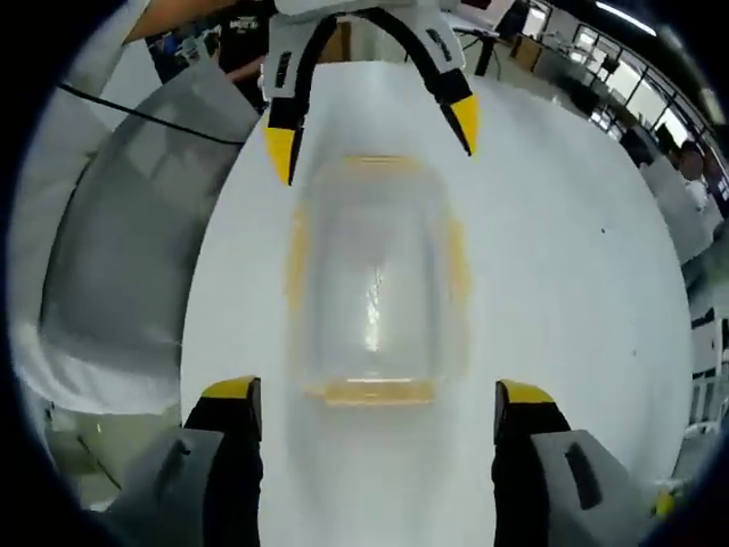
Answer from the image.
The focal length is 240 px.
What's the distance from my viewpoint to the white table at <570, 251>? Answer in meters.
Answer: Approx. 0.244 m.
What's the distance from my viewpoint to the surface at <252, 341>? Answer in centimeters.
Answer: Approx. 19.9 cm.
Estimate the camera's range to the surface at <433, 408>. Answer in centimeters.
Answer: Approx. 18.3 cm.
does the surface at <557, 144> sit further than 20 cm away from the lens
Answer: Yes.
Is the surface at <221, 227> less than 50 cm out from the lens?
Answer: Yes.
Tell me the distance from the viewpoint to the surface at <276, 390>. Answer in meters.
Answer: Approx. 0.184 m.
